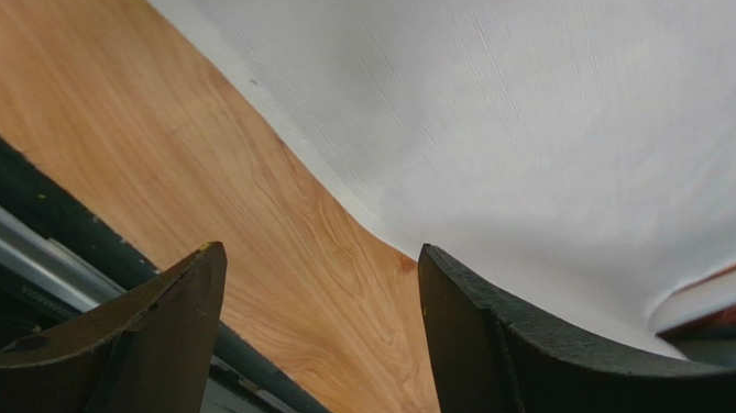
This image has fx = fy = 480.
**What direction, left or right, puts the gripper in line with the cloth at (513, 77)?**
Right, judging by the image.

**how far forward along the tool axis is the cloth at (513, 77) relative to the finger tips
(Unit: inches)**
I'd say 3.4 in.

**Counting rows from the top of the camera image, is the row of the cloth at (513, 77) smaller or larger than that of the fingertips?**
The row number is smaller for the cloth at (513, 77).

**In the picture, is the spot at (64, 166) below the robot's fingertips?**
No.

